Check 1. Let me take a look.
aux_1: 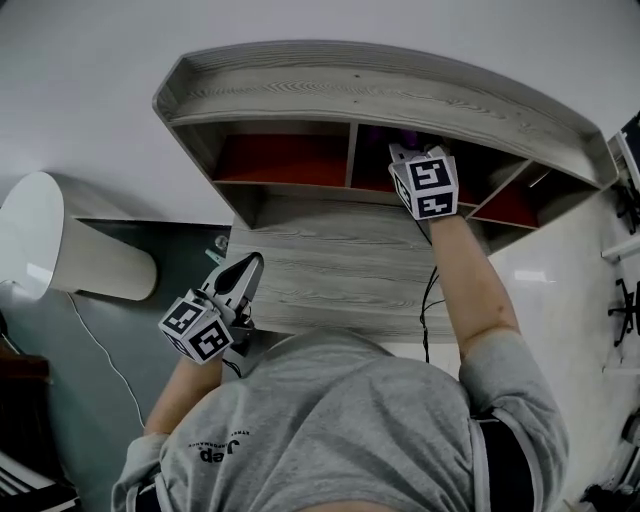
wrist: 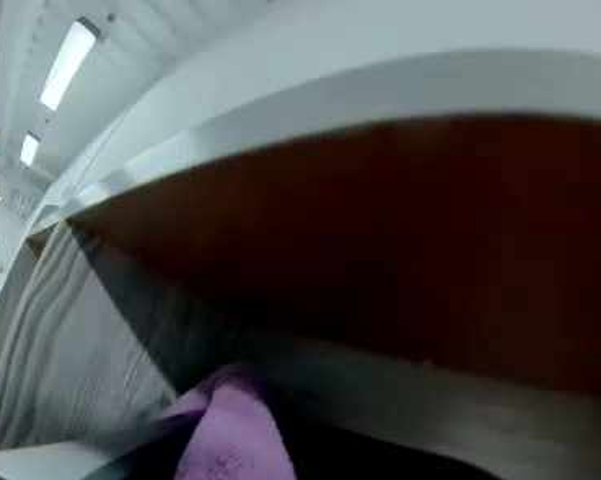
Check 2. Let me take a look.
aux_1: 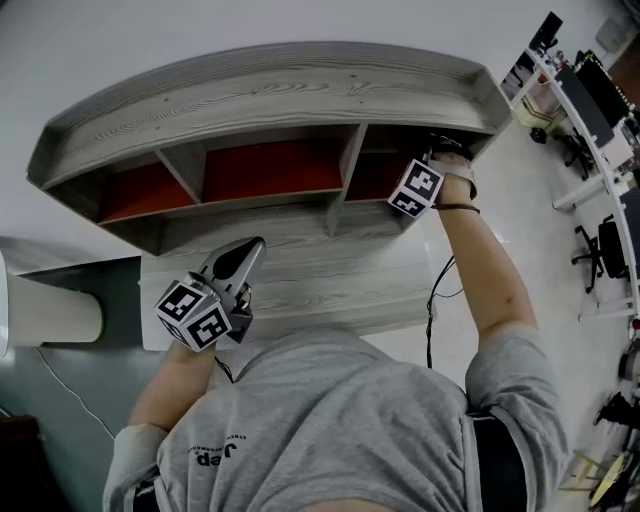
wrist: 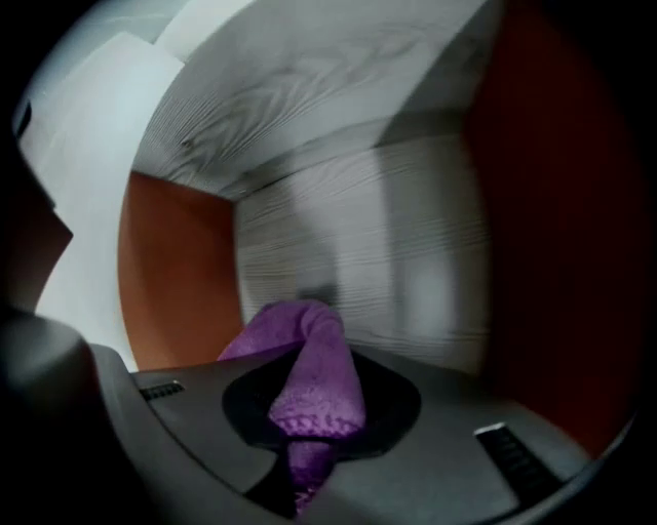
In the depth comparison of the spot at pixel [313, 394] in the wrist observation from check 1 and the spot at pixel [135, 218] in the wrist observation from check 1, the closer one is the spot at pixel [135, 218] in the wrist observation from check 1.
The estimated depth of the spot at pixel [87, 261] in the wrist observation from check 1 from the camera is 7.9cm.
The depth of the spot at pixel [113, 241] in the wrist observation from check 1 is 8.5cm.
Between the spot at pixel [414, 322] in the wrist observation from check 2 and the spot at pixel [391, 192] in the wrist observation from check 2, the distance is 11.7cm.
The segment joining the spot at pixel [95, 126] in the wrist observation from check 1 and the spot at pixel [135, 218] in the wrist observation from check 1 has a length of 316.6cm.
